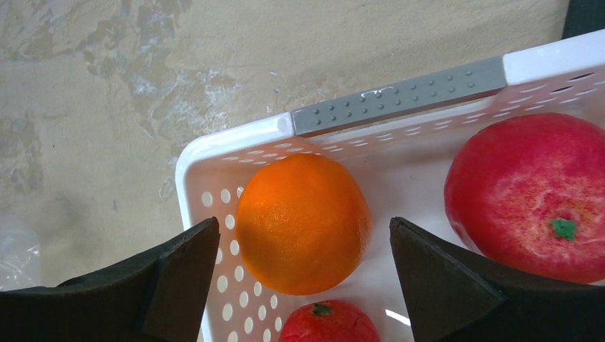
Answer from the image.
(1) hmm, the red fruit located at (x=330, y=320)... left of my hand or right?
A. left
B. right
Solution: B. right
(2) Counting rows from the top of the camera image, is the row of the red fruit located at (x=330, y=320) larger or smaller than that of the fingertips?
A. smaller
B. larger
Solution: B. larger
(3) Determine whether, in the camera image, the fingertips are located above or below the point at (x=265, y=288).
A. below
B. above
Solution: B. above
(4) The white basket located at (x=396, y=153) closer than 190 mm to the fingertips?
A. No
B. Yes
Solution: B. Yes
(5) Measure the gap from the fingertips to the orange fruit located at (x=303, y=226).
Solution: 9 mm
